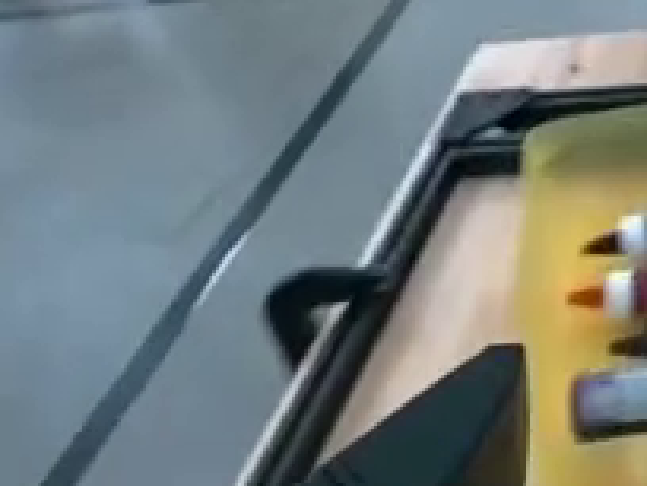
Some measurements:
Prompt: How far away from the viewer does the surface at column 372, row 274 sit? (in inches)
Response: About 24.3 in from the camera.

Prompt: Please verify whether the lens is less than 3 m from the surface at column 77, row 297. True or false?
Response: true

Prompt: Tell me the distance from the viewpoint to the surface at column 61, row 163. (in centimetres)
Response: I'd say 298.6 cm.

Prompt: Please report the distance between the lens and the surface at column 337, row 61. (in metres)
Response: 2.904 m, roughly.

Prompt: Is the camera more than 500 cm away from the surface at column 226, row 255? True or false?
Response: false

